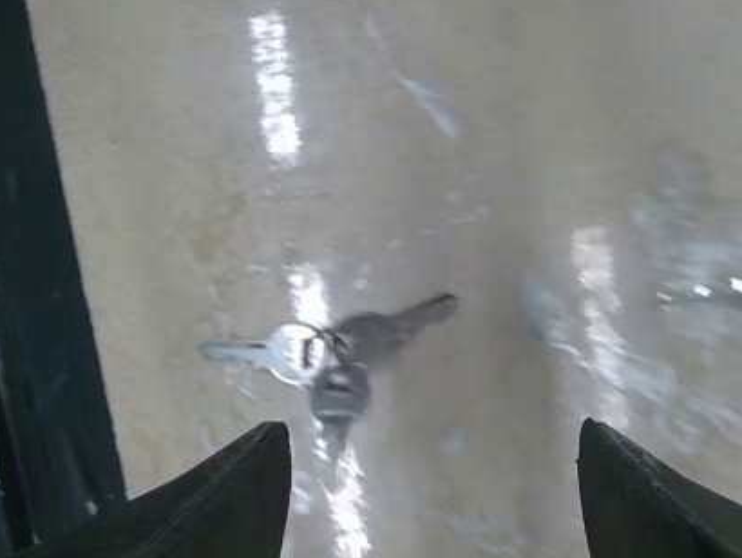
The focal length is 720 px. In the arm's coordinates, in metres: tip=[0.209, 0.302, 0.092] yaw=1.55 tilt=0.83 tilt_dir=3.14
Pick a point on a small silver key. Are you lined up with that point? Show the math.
Small silver key: at (294, 354)
Where the gripper would land if it went straight down: (441, 399)
Gap right in the image ~ -0.045 m
Gap up in the image ~ 0.014 m
Image right, in the arm's axes = (cos(yaw), sin(yaw)) = (cos(1.55), sin(1.55)) = (0.021, 1.000)
Image up, in the arm's axes = (-sin(yaw), cos(yaw)) = (-1.000, 0.021)
Move = gap right * image right + gap up * image up = -0.045 * (0.021, 1.000) + 0.014 * (-1.000, 0.021) = (-0.015, -0.045) m
Goal = tip + move = (0.209, 0.302) + (-0.015, -0.045) = (0.194, 0.257) m
Distance to move = sqrt((-0.015)**2 + (-0.045)**2) = 0.047 m
Lined up (within 0.02 m)? 0.047 >= 0.02, so no
